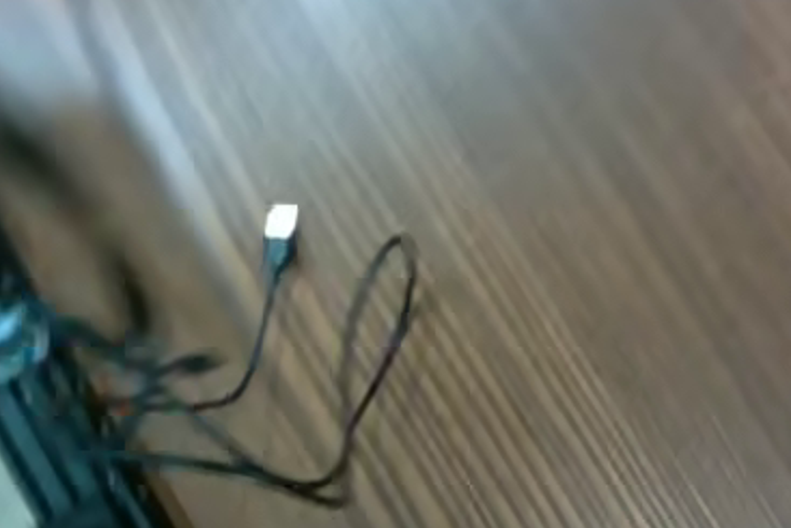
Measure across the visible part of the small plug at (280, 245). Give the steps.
Real size ≈ 3.3 cm
Endpoints: (280, 205), (280, 272)
Size in pixels = 272 - 205 = 67 px
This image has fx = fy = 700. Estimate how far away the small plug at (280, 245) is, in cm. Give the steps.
Distance from the camera = focal length × real size / size in pixels = 700 × 3.3 / 67 = 34.5 cm
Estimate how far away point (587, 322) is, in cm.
31.5
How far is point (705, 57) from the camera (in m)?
0.299
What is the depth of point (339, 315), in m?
0.343
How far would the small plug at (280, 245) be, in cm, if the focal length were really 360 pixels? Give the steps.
Distance from the camera = focal length × real size / size in pixels = 360 × 3.3 / 67 = 17.7 cm
